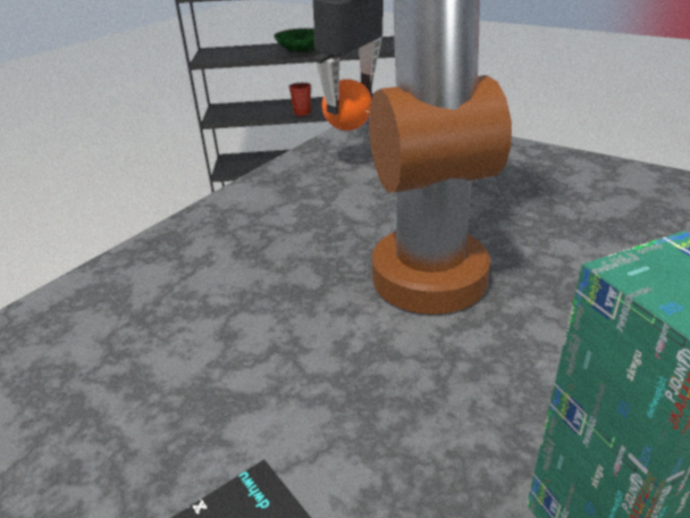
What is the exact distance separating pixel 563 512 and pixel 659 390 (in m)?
0.14

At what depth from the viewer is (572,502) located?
0.34m

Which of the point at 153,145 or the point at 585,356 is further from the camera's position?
the point at 153,145

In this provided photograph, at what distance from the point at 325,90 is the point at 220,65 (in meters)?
1.08

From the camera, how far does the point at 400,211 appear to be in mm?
544

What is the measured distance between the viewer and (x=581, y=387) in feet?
0.99

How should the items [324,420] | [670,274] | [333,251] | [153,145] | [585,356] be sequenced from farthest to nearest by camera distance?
[153,145] > [333,251] > [324,420] > [585,356] > [670,274]

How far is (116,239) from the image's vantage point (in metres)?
2.00

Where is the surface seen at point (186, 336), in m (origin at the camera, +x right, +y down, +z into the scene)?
(-0.150, 0.074, 0.544)

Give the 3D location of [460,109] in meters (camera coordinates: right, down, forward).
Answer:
(0.094, -0.122, 0.471)

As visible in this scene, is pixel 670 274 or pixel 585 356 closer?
pixel 670 274

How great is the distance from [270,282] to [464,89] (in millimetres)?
280

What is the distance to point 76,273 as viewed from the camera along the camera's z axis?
64.2 cm

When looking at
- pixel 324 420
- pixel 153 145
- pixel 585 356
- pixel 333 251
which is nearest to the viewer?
pixel 585 356

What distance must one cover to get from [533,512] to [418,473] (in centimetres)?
8.0

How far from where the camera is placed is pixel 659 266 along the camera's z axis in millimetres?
272

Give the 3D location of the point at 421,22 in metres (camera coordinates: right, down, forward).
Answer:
(0.059, -0.182, 0.443)

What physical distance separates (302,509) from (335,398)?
0.11m

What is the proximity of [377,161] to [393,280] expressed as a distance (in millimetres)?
113

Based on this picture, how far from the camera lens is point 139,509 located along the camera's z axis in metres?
0.40

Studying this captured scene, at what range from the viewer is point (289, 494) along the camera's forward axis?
0.39 metres

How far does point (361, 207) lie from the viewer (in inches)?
29.16
